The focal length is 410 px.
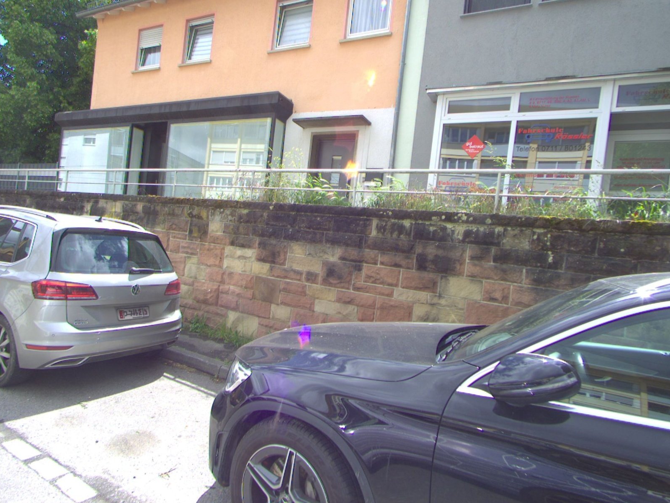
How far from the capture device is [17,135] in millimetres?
13788

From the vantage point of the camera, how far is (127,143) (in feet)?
38.5

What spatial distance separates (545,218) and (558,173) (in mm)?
404

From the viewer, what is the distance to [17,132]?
13.7 meters

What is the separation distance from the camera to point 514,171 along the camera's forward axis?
4524 millimetres

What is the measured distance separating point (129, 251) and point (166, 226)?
7.21 ft

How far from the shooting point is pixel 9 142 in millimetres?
14253

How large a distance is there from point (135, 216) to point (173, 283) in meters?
2.66

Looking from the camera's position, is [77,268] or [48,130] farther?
[48,130]

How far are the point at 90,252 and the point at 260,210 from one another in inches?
86.1

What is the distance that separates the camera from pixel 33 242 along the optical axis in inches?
142

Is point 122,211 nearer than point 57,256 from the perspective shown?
No

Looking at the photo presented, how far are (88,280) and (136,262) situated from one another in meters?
0.49

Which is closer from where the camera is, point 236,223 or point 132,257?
point 132,257

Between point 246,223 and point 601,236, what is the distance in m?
3.91

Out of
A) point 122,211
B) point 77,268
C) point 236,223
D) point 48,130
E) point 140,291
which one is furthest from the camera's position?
point 48,130

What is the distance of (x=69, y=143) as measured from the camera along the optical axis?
12861 millimetres

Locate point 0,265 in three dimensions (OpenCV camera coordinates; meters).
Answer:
(-3.11, 0.13, 3.66)

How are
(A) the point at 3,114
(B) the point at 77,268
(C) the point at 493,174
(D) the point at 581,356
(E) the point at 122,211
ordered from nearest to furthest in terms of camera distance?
(D) the point at 581,356
(B) the point at 77,268
(C) the point at 493,174
(E) the point at 122,211
(A) the point at 3,114

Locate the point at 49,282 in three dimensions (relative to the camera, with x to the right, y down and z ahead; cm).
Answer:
(-244, 25, 339)

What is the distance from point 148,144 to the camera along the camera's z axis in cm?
1202

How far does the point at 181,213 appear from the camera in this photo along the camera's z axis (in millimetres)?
6050

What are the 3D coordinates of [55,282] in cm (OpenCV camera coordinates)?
(-240, 26, 341)
